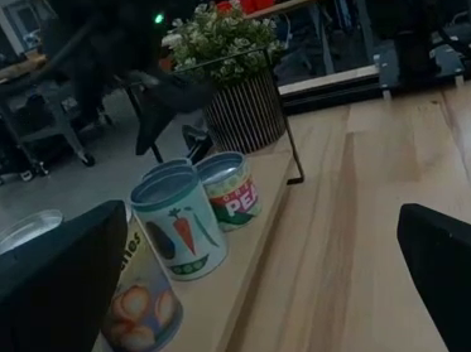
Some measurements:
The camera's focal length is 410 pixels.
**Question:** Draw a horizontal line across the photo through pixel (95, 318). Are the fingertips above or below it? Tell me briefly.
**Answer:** The fingertips appear above pixel (95, 318) in the photo.

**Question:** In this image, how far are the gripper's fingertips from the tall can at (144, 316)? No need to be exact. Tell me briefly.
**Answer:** 21 centimeters away.

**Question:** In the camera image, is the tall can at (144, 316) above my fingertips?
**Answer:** No.

